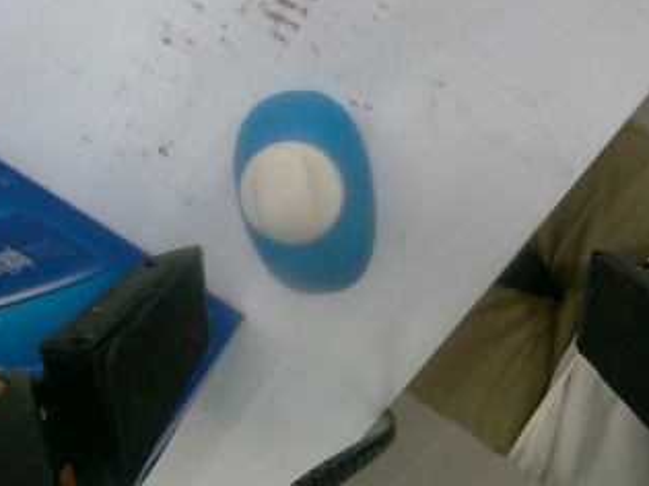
width across the white cap at (291, 194): 31 millimetres
depth to the white cap at (291, 194): 130 millimetres
